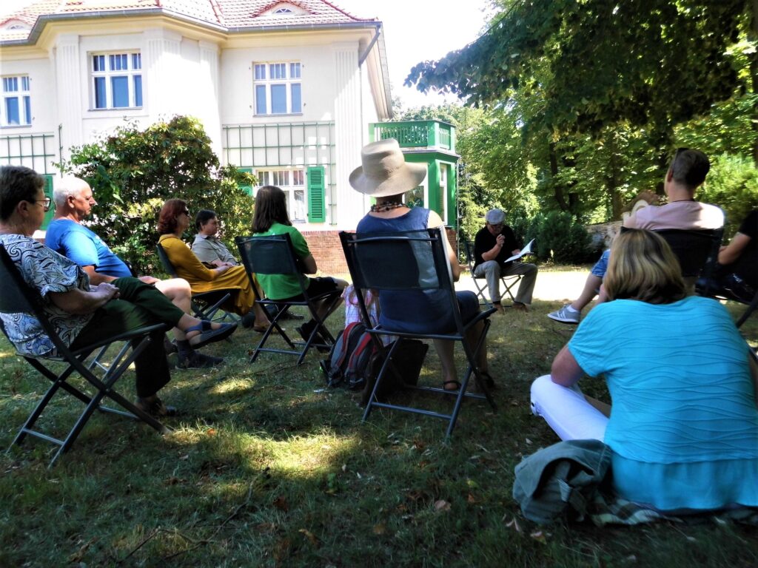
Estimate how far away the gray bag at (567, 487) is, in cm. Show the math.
Opposite edges: (512, 482), (609, 482)
Real size ≈ 34.1 cm
Apparent size = 609 - 512 = 97 px
Focal length ≈ 590 px
Distance = focal length × real size / apparent size = 590 × 34.1 / 97 = 207.4 cm
